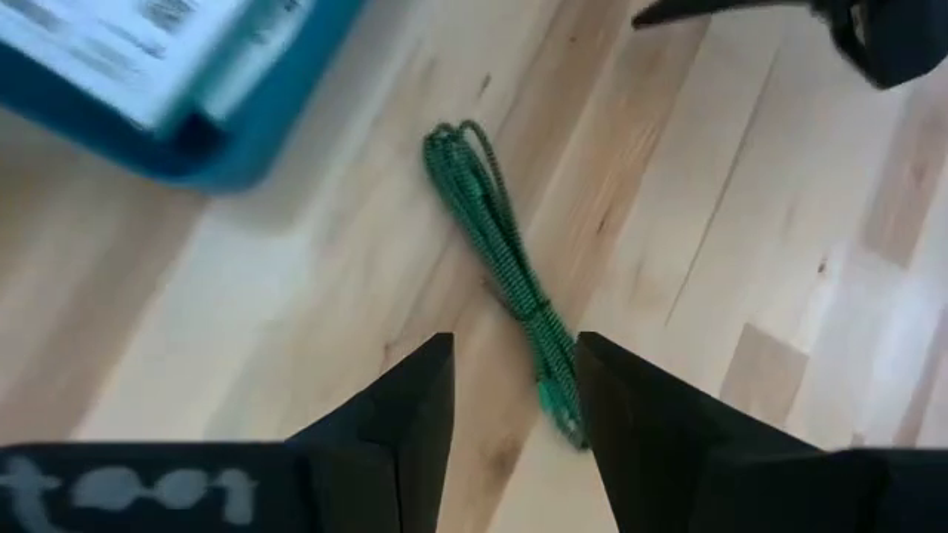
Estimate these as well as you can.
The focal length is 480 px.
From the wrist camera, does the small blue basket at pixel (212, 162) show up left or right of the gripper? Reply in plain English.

The answer is left.

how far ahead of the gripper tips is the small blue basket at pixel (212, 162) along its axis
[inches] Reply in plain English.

2.1 inches ahead.

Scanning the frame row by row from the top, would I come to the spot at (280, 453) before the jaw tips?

No.

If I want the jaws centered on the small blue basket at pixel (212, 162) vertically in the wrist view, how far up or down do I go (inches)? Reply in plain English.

Moving 1.4 inches up aligns it.

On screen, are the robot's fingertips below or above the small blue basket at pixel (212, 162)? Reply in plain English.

The robot's fingertips appear below the small blue basket at pixel (212, 162) in the photo.

